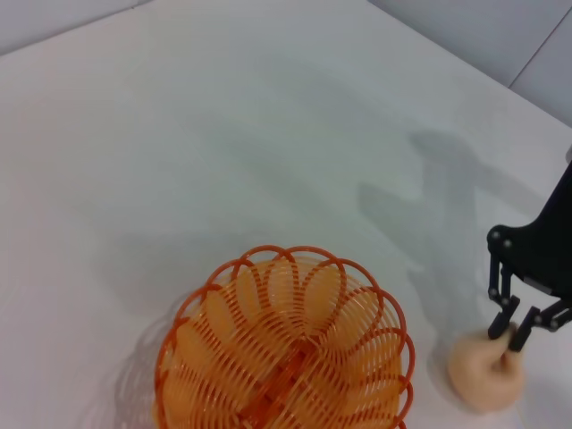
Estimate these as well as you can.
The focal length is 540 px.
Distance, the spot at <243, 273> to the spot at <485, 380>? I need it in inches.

7.1 inches.

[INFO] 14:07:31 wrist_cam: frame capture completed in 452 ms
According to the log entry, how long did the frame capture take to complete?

The frame capture took 452 ms to complete.

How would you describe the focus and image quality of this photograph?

Soft and slightly blurry.

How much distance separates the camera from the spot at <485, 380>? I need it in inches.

14.5 inches.

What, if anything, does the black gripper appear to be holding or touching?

The gripper appears to be touching a pale, rounded, beige object.

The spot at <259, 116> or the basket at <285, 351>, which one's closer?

The basket at <285, 351>.

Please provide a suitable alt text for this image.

A woven basket with an orange scalloped rim rests on a pale surface, with a black gripper at the right reaching a beige object.

